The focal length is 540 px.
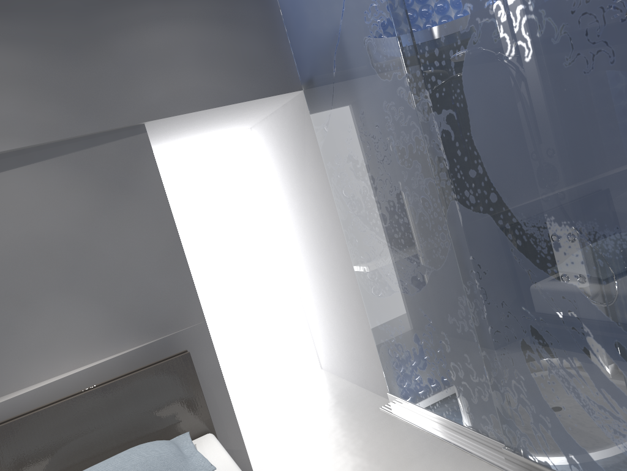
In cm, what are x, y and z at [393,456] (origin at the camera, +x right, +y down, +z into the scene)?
(41, 113, 279)

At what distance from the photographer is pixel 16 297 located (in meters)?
2.59

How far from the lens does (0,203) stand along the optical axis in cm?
258

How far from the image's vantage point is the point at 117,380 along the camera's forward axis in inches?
101

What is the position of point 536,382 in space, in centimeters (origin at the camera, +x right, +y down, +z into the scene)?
(87, 58, 213)

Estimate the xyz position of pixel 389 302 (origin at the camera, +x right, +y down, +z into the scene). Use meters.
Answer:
(0.42, 0.37, 3.04)

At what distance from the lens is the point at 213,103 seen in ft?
9.81

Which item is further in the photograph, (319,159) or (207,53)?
(319,159)

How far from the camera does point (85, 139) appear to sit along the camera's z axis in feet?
8.98

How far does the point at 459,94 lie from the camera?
2.04 metres

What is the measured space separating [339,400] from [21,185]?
7.68 feet

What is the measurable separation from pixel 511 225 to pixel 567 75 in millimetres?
586

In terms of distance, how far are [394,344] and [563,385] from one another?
3.98ft

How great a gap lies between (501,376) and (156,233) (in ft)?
5.99

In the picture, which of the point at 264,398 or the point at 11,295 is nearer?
the point at 11,295

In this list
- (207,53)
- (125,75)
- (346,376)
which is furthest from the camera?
(346,376)

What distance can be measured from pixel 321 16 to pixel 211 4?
2.18ft

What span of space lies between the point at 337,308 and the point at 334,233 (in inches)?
23.5

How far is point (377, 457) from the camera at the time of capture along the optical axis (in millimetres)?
2818

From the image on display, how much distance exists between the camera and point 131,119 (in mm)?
2800

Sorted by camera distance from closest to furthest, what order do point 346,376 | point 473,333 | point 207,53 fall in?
point 473,333 < point 207,53 < point 346,376

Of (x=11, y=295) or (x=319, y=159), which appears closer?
(x=11, y=295)

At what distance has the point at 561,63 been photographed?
1.63 m
